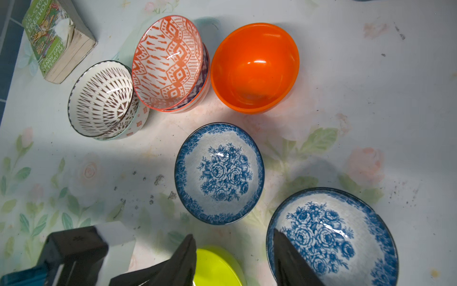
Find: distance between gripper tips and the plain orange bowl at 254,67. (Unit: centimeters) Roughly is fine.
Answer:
~23 cm
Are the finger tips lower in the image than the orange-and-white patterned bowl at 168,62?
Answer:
Yes
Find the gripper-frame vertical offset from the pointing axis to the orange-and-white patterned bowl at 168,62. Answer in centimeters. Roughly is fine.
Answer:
Up 9 cm
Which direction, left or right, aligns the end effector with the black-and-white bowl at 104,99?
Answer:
Left
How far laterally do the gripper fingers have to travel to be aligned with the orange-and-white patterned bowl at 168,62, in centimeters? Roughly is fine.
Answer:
Left 10 cm
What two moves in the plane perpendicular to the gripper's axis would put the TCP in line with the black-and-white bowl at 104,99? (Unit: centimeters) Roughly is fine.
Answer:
Left 23 cm and up 3 cm
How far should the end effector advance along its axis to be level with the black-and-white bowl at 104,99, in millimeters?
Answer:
~224 mm
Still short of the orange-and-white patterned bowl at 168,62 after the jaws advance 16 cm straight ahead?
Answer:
Yes
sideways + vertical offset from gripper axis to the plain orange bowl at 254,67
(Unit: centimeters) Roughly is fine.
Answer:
Right 3 cm and up 8 cm
